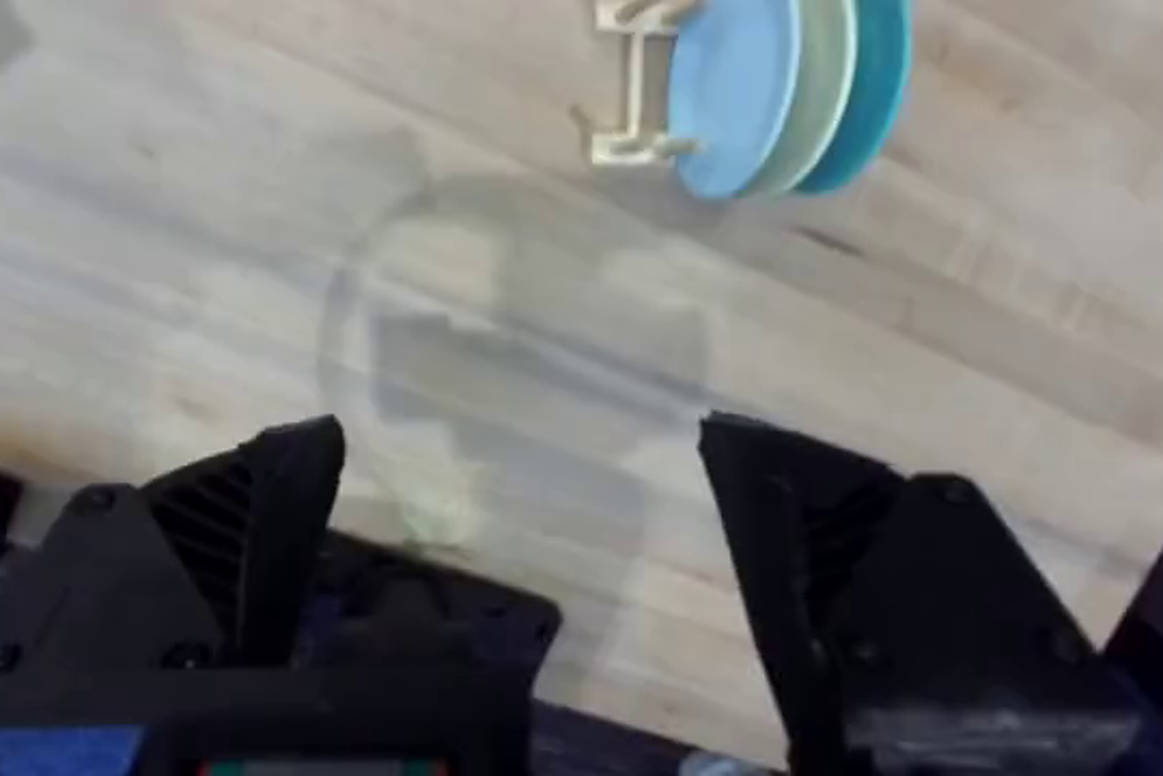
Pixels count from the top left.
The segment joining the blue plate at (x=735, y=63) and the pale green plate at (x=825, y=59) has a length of 0.042 metres.
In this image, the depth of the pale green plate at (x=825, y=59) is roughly 0.341 metres.
